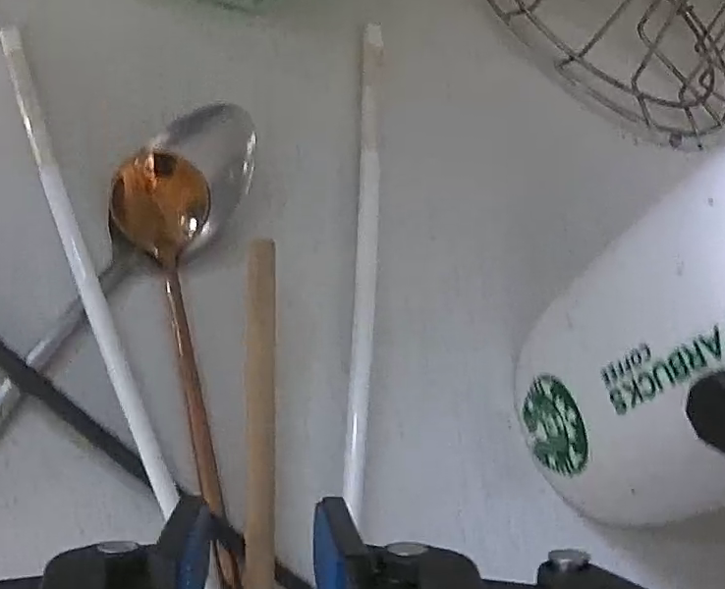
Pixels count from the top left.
From where this photo was taken, how far away is the surface at (539, 27)?
[A] 3 inches [B] 7 inches [C] 2 inches [D] 13 inches

D

distance camera the wooden chopstick at pixel (260, 415)
[A] 5 inches [B] 3 inches [C] 8 inches

C

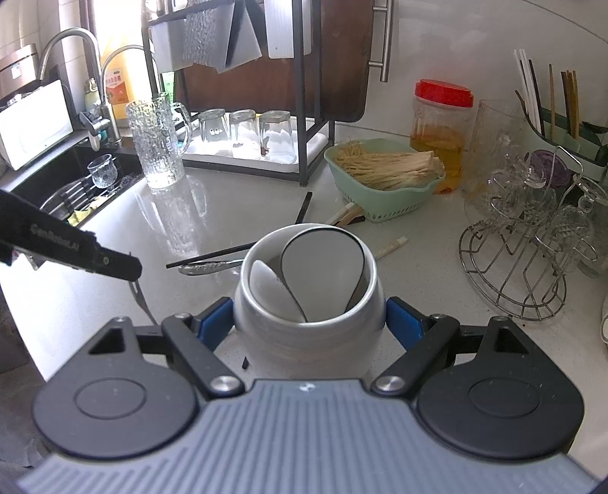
From where this photo was taken, how far away is the white jar at pixel (304, 327)?
[A] 4 inches [B] 8 inches [C] 2 inches

A

distance camera the surface at (249, 373)
[A] 8 inches [B] 17 inches

A

